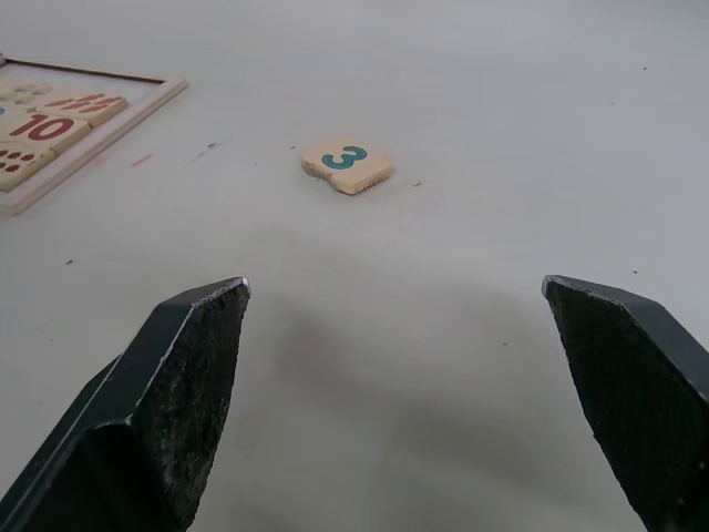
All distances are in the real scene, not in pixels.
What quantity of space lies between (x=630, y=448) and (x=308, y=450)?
64mm

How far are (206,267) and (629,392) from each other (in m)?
0.121

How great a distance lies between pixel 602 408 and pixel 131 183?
18.5 cm

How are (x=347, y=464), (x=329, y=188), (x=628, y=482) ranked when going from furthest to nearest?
(x=329, y=188)
(x=347, y=464)
(x=628, y=482)

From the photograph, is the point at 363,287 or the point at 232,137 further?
the point at 232,137

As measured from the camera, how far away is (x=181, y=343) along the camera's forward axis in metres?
0.068

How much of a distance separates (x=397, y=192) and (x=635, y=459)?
126 millimetres

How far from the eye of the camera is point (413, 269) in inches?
5.65

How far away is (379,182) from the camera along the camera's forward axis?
0.595 ft

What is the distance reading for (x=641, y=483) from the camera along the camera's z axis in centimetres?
6.8

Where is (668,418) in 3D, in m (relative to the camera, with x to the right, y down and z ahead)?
(0.046, 0.023, 0.062)

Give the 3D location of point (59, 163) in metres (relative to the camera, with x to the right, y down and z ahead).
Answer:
(-0.128, -0.043, 0.186)

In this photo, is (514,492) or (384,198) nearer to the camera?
(514,492)

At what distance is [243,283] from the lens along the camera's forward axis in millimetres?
99

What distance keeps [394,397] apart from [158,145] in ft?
0.546

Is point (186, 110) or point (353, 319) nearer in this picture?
point (353, 319)

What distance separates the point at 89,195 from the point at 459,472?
0.171 m

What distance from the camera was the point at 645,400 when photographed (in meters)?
0.067

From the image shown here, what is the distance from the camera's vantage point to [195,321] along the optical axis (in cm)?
7.3

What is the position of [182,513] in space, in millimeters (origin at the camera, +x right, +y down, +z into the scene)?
(-26, 37, 64)

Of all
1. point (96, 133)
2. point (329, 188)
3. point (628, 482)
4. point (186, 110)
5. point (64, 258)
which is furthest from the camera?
point (186, 110)

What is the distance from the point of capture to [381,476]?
0.096 meters

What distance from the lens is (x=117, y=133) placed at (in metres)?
0.208
